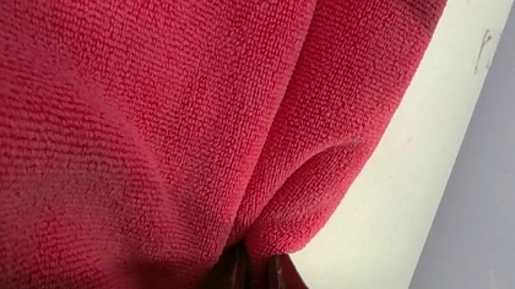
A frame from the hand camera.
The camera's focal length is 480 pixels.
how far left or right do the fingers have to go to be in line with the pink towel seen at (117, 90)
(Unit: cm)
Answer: 2.5 left
